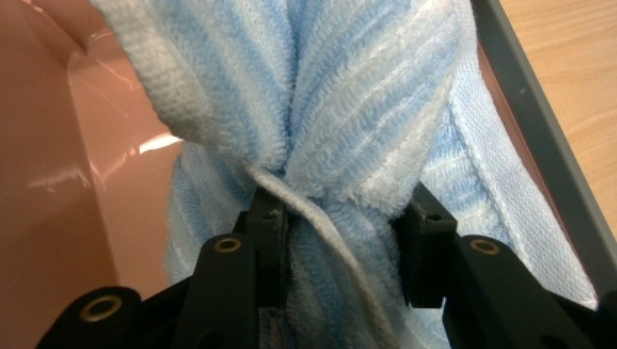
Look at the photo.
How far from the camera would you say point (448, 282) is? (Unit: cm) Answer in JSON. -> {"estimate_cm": 7}
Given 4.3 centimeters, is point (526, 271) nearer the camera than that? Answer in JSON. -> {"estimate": false}
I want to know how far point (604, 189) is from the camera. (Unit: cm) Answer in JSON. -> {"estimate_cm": 22}
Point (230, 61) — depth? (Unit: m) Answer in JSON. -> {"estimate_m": 0.08}
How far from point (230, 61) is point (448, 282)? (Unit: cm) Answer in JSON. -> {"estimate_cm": 8}
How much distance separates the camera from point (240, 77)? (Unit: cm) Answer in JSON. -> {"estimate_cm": 8}
